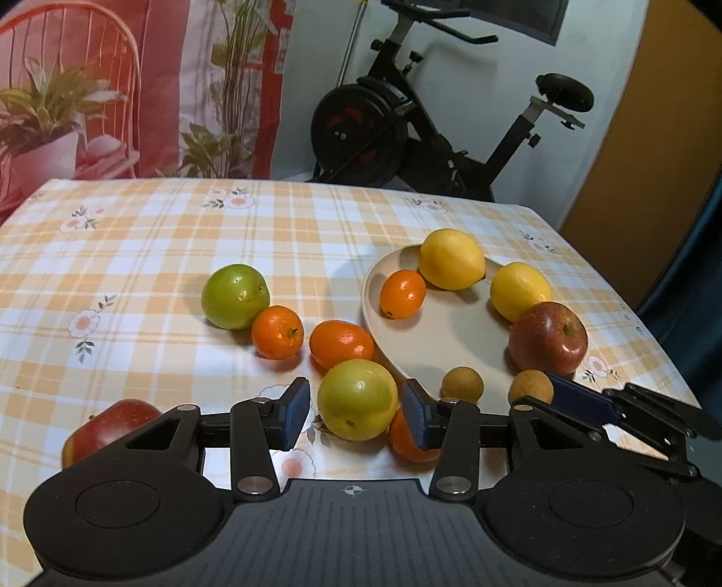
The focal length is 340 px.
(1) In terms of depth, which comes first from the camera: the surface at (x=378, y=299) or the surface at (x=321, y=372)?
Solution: the surface at (x=321, y=372)
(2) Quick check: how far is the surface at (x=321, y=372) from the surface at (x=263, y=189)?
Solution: 28.0 cm
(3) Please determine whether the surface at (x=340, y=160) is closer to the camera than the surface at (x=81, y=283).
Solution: no
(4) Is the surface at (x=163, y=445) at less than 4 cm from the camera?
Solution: no
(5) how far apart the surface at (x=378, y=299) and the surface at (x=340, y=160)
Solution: 123.4 cm
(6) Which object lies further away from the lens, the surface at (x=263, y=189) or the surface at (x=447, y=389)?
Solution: the surface at (x=263, y=189)
